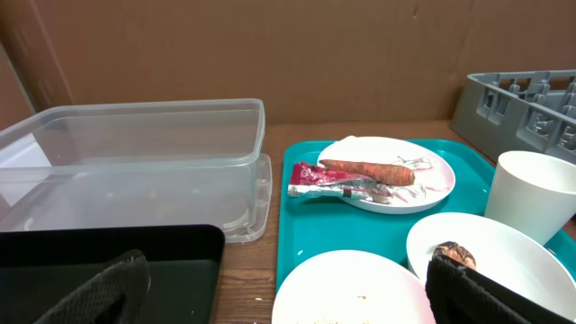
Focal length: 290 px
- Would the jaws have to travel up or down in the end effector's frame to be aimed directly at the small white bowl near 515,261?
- In the end effector's frame, pointing straight at the small white bowl near 515,261 requires the gripper to move down.
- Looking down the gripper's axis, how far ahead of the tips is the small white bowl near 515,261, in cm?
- Projected onto the approach axis, the distance from the fingertips to the small white bowl near 515,261 comes to 12 cm.
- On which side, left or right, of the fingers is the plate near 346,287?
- Aligning the TCP with the plate near 346,287 requires a shift to the right.
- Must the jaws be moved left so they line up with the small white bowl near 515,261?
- No.
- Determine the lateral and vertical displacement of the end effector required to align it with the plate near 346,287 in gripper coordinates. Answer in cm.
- The alignment correction needed for the plate near 346,287 in the gripper frame is 5 cm to the right and 12 cm down.
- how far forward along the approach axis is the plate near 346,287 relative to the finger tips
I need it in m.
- Measured along the approach axis, the fingertips are short of the plate near 346,287 by 0.10 m.
